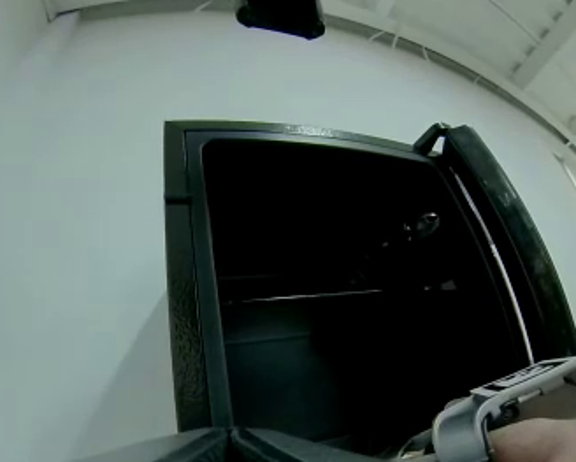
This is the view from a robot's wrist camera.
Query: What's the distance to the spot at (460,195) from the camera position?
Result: The spot at (460,195) sits about 0.400 m away.
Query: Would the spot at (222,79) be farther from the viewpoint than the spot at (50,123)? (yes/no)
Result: Yes.
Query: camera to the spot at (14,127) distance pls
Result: That's 0.653 m.
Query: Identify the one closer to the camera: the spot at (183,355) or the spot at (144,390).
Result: The spot at (183,355) is closer to the camera.
